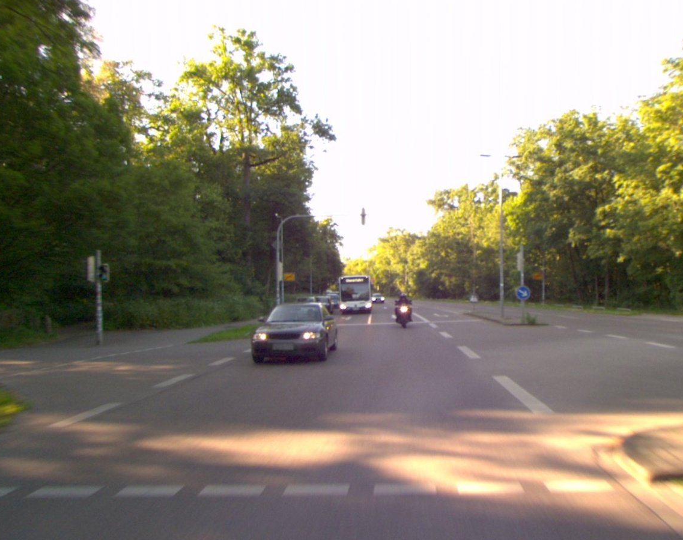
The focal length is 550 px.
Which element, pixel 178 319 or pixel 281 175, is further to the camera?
pixel 281 175

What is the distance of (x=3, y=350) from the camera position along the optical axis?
19793 mm

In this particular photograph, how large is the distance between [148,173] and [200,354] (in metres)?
16.6

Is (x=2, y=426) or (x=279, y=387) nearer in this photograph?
(x=2, y=426)

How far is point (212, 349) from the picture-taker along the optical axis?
18.1 m

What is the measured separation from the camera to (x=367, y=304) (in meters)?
42.4

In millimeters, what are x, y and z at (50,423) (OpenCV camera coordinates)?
(-3972, 2133, 7933)

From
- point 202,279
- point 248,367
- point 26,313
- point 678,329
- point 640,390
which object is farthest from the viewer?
point 202,279

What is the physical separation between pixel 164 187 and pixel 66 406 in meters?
21.3

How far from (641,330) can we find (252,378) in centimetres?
1591

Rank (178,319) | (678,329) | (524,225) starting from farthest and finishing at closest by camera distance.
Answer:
(524,225), (178,319), (678,329)

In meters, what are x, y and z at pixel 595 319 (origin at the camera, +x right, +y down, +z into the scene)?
(13.24, 2.59, 27.04)

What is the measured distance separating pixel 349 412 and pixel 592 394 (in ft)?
12.9

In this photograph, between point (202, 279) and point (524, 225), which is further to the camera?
point (524, 225)

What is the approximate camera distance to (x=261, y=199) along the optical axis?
51.5 meters

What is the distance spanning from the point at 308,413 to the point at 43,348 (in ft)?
52.6

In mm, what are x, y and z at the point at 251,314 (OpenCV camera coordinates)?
(-5558, 2889, 35824)

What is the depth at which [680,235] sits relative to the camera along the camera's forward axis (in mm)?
27780

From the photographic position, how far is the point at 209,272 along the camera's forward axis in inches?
1183

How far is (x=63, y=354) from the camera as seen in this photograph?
1763 centimetres

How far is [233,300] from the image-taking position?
34.1 meters

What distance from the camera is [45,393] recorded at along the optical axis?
1048cm

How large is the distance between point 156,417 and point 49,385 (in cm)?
470
